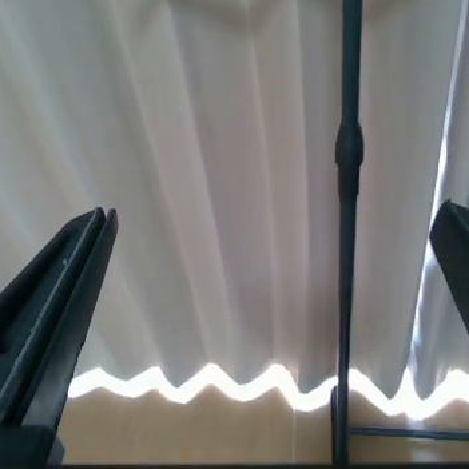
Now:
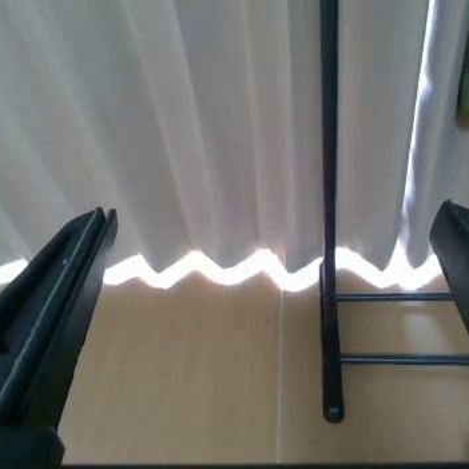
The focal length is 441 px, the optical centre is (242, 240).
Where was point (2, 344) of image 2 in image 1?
on the gripper
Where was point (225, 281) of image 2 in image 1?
[240, 396]
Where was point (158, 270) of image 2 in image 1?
[176, 385]
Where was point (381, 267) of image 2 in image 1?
[390, 395]
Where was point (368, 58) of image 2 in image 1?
[378, 229]
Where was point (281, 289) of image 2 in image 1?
[293, 408]
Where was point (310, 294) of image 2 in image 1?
[322, 416]
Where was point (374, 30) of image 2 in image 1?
[384, 210]
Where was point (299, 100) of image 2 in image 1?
[315, 258]
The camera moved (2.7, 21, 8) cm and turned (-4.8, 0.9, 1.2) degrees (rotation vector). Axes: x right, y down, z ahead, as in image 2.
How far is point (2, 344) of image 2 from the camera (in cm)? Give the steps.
Same point in image 1: it moves with the camera, so can't triangulate
Depth by eye ~ 10.4 cm
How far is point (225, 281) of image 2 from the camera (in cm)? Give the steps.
Same point in image 1: (240, 396)
Lens distortion: small
With the camera's turn undone = (240, 396) rotated by (4.8, -0.9, -1.2) degrees = (236, 356)
Disparity in y = 356 - 281 = 75 px
Pixels from centre = 356 - 240 = 116 px
Depth = (focal length * move down - pixels from centre * move ahead) / disparity = (441 * 21 - 116 * 8) / 75 = (9261 - 928) / 75 = 8333 / 75 = 111.1 cm
